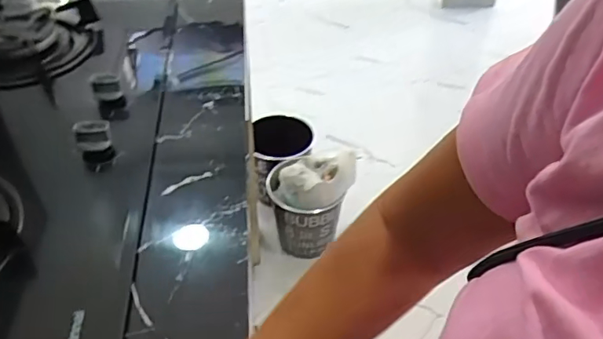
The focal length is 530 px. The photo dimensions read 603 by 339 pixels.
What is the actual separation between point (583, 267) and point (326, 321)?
207mm

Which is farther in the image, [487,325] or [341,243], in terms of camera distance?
[341,243]

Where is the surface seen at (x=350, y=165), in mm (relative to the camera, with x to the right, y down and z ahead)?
(131, -9, 1421)

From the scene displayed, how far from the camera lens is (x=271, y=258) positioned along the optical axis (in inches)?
60.50

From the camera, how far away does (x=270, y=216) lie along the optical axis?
169.5 cm

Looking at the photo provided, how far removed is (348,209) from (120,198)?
0.694 m

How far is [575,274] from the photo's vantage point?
0.620 feet

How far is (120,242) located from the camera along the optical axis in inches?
54.09

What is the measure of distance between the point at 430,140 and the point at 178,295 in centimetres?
185.3

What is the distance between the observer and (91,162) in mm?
655

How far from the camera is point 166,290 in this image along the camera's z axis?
1.737ft

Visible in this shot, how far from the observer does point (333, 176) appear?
1410mm

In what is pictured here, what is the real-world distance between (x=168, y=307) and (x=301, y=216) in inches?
35.71

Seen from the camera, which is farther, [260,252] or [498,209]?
[260,252]

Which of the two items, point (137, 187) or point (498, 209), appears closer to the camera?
point (498, 209)

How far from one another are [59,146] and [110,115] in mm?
418

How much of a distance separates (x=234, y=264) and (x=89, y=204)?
0.838m

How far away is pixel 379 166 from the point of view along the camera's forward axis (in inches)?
70.47

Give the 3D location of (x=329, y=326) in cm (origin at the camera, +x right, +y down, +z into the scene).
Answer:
(1.9, 10.8, 36.4)

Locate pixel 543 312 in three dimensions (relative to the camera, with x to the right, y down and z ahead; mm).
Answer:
(85, 50, 187)

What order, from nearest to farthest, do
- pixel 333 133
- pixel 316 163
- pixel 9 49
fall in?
pixel 9 49, pixel 316 163, pixel 333 133

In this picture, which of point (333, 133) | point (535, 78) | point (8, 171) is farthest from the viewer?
point (333, 133)

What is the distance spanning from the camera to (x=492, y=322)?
0.701 feet
